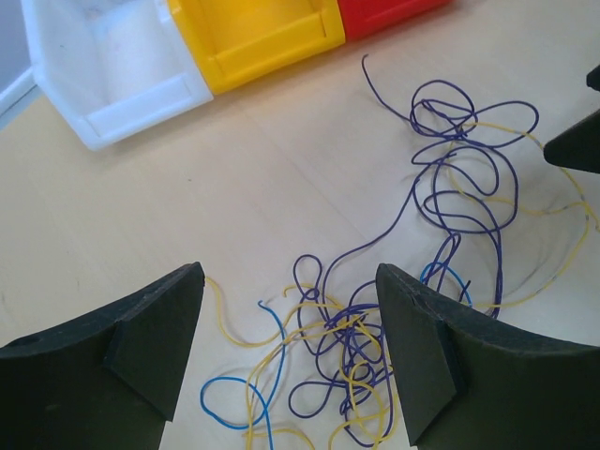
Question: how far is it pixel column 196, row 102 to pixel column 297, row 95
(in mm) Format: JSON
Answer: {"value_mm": 89}

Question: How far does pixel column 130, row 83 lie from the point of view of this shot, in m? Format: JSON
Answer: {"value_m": 0.365}

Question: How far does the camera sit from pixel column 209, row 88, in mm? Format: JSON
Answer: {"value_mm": 308}

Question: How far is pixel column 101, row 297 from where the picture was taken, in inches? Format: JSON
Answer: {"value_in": 12.8}

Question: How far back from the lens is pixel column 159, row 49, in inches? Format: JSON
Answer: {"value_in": 14.4}

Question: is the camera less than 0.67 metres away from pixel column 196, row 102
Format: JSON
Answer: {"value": true}

